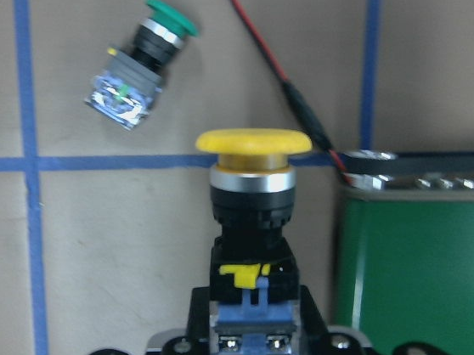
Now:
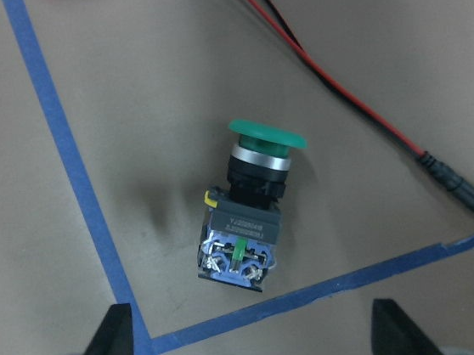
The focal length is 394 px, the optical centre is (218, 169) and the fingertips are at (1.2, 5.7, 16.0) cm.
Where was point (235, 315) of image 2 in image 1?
[109, 159]
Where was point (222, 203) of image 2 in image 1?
[119, 53]
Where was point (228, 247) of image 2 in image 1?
[113, 88]
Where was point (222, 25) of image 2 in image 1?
out of view
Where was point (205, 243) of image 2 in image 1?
[96, 77]
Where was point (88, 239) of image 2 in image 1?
[14, 62]
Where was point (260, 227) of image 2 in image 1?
[142, 80]
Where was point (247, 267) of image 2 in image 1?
[123, 109]
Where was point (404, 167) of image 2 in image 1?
[271, 88]
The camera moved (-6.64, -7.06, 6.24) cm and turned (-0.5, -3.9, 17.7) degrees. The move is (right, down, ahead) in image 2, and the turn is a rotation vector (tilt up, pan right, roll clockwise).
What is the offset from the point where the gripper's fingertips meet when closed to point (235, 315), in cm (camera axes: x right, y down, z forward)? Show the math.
In image 1: (109, 159)
Lens distortion: small
Without the rotation = (109, 159) rotated by (0.5, 3.9, -17.7) degrees = (139, 185)
Parallax in y = 185 - 315 = -130 px
Pixels from centre = 185 - 169 = 16 px
Depth = (focal length * move down - pixels from centre * move ahead) / parallax = (394 * (-7.06) - 16 * 6.24) / (-130) = (-2781.64 - 99.84) / (-130) = -2881.48 / (-130) = 22.2 cm
Right of the camera = (x - centre x) * depth / focal length = (235 - 218) * 22.2 / 394 = 1.0 cm
Down from the camera = (y - centre y) * depth / focal length = (315 - 169) * 22.2 / 394 = 8.2 cm
From the fingertips = (right, down, depth) - fingertips = (1.0, 8.2, 22.2) - (1.2, 5.7, 16.0) = (-0.2, 2.5, 6.2) cm
Would the fingertips close on that exact spot? no
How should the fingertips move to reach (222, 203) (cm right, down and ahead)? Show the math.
In image 1: (119, 53)
Lens distortion: small
Without the rotation = (119, 53) rotated by (0.5, 3.9, -17.7) degrees = (116, 82)
Parallax in y = 82 - 203 = -121 px
Pixels from centre = 82 - 169 = -87 px
Depth = (focal length * move down - pixels from centre * move ahead) / parallax = (394 * (-7.06) - (-87) * 6.24) / (-121) = (-2781.64 - (-542.88)) / (-121) = -2238.76 / (-121) = 18.5 cm
Right of the camera = (x - centre x) * depth / focal length = (222 - 218) * 18.5 / 394 = 0.2 cm
Down from the camera = (y - centre y) * depth / focal length = (203 - 169) * 18.5 / 394 = 1.6 cm
From the fingertips = (right, down, depth) - fingertips = (0.2, 1.6, 18.5) - (1.2, 5.7, 16.0) = (-1.0, -4.1, 2.5) cm
Would the fingertips close on that exact spot? no
